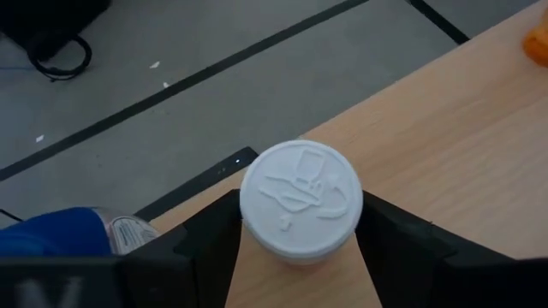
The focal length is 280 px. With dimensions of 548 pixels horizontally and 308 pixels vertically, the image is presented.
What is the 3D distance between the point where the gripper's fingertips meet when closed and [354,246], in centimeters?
5.7

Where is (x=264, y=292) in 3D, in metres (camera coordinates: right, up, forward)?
(-0.006, -0.070, 0.142)

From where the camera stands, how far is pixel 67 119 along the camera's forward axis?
1.492 m

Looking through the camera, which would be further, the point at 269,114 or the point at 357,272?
the point at 269,114

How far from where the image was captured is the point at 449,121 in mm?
171

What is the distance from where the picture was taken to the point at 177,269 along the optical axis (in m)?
0.052

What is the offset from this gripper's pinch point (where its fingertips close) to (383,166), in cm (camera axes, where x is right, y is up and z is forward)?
(5.3, 1.3, 5.4)

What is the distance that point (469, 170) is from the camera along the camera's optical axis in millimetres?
157

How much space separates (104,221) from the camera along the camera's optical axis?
3.76 inches

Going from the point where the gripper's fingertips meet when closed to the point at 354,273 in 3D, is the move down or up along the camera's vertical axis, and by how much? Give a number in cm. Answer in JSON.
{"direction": "down", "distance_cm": 4.1}

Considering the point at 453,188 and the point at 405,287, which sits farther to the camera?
the point at 453,188

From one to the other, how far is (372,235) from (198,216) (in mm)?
55

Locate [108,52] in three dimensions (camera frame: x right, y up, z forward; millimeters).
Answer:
(-1007, 626, 1650)

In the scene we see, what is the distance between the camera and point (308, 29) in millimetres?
1556

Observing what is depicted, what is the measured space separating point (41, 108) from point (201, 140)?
3.280 feet

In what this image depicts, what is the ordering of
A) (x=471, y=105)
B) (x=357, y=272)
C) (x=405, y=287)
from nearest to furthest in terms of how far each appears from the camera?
1. (x=405, y=287)
2. (x=357, y=272)
3. (x=471, y=105)

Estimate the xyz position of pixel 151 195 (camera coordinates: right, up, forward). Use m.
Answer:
(-0.563, -0.176, 1.256)

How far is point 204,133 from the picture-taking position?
4.444 feet

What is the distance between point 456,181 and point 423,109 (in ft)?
0.162

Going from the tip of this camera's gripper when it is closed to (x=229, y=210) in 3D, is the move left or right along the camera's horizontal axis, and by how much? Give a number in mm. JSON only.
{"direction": "left", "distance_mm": 25}

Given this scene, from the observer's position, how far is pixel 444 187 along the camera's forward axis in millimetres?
155

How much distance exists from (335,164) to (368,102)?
103 mm

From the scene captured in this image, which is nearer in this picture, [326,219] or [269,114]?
[326,219]

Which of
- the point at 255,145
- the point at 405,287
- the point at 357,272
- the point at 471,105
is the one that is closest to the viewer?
the point at 405,287

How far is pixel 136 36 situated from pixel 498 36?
6.271 feet

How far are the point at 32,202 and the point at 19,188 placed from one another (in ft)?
0.414

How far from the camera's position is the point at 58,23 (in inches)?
63.96
